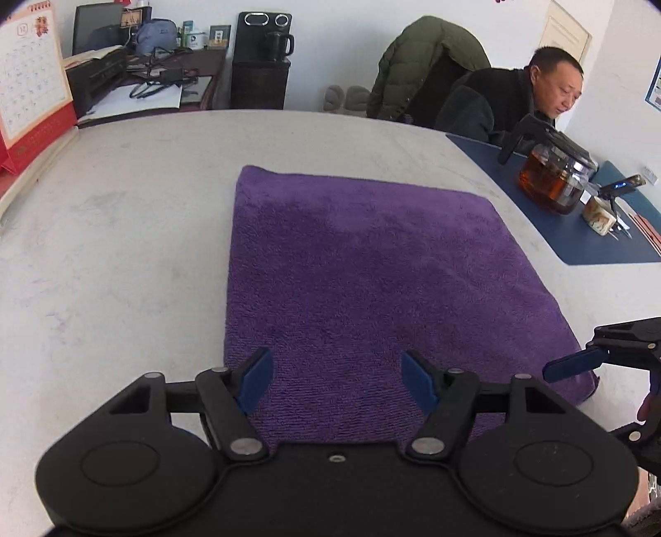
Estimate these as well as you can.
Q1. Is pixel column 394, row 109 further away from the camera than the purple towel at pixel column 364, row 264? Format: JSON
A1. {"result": true}

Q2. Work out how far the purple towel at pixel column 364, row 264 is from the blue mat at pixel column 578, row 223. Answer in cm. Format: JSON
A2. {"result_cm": 52.7}

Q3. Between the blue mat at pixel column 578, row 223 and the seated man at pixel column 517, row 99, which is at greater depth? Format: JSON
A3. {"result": "seated man"}

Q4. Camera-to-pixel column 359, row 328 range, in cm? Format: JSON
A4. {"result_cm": 22.0}

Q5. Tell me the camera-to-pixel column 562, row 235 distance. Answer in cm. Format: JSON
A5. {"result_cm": 41.5}

